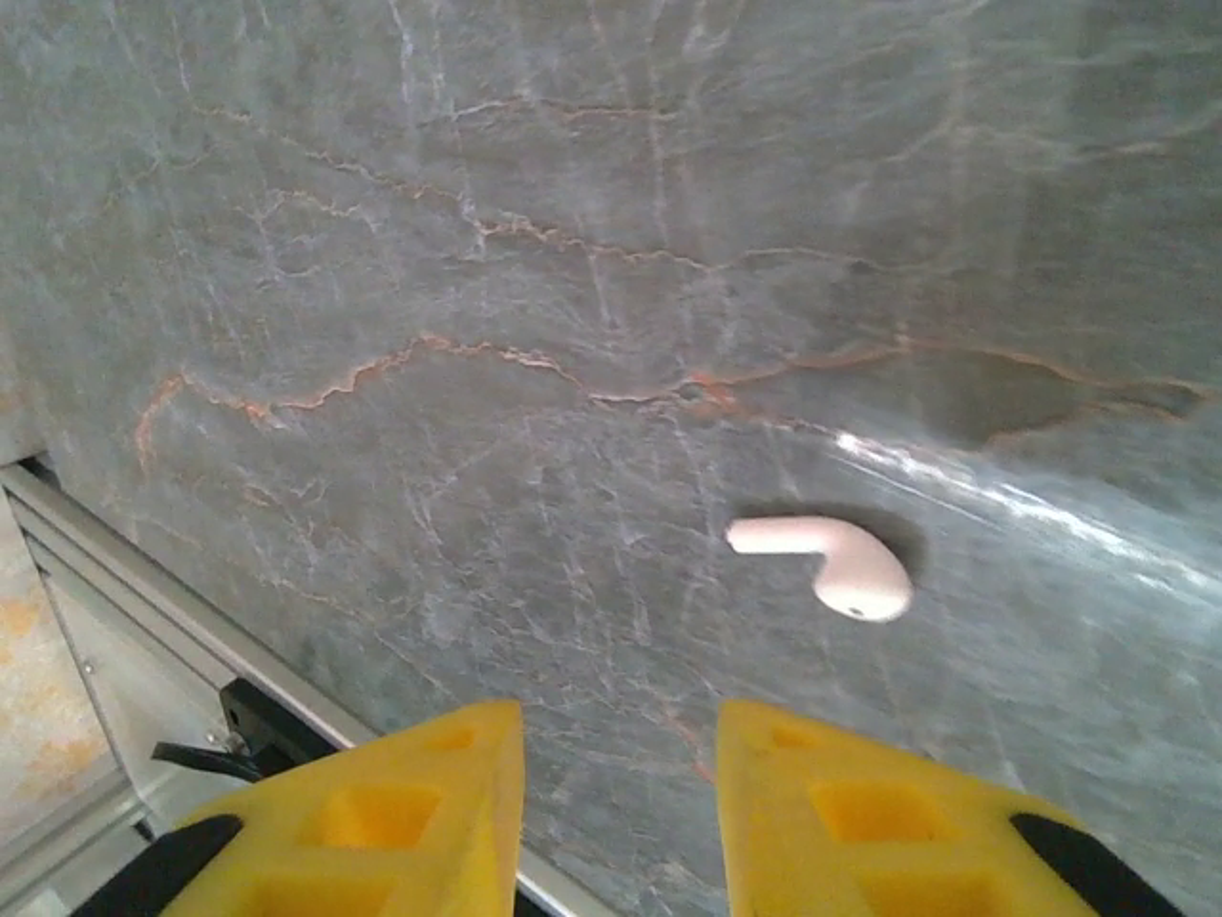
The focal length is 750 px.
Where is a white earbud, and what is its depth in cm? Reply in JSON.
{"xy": [863, 583], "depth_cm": 12.7}
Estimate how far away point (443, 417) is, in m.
0.181
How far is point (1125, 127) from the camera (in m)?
0.088
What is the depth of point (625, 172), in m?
0.127
